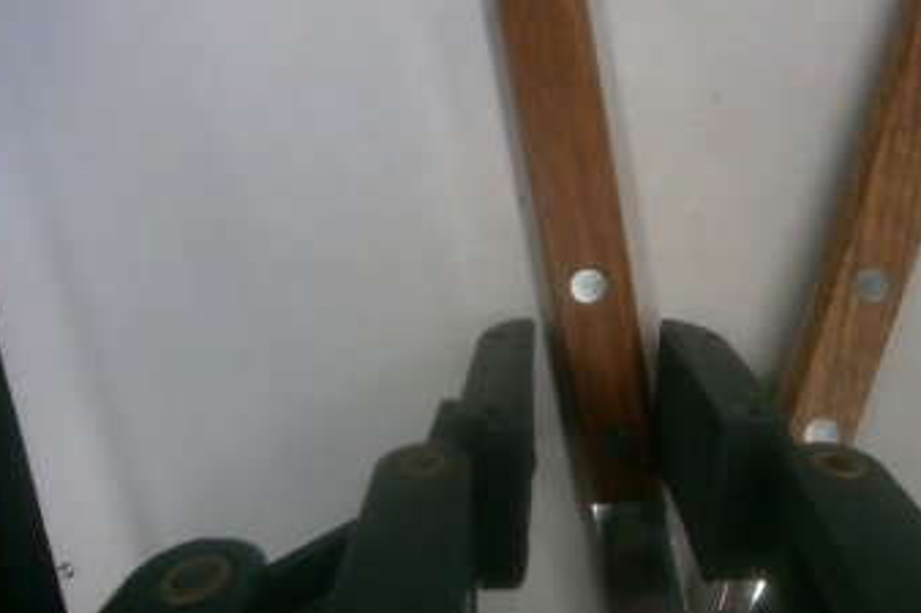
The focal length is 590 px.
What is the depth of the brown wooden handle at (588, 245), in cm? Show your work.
Physical size ≈ 1.4 cm
Edge pixels: (545, 253), (625, 239)
Size in the image = √((625 - 545)² + (253 - 239)²) = 81 px
Distance from the camera = focal length · physical size / size in the image = 590 · 1.4 / 81 = 10.2 cm
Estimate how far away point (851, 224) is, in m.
0.101
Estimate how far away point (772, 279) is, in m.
0.111
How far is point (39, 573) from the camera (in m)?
0.109
